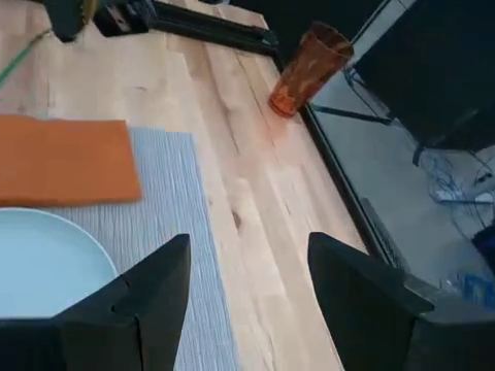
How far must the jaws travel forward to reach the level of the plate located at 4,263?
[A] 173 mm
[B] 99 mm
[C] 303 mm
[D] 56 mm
[A]
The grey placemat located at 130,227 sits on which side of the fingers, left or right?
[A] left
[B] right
[A]
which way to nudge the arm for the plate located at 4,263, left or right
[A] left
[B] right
[A]
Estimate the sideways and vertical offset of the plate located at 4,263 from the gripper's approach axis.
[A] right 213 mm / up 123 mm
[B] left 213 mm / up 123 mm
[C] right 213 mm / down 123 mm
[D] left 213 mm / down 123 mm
[D]
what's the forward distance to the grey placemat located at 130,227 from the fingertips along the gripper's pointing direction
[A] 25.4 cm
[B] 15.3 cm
[A]
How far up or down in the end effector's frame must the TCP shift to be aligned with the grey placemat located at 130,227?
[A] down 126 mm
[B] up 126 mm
[A]
